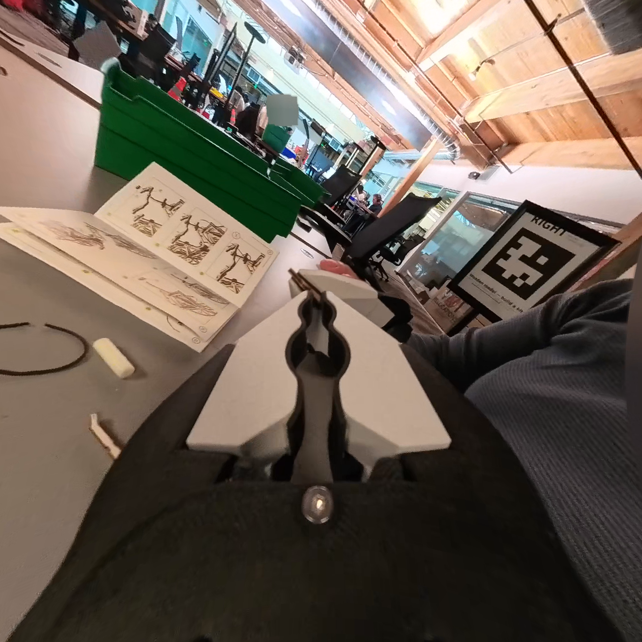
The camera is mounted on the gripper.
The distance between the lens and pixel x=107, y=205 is 26.8cm.
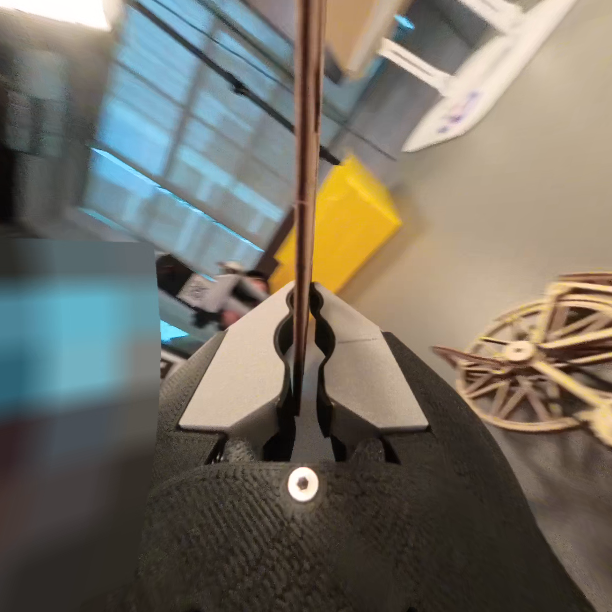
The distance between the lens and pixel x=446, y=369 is 16.6cm.
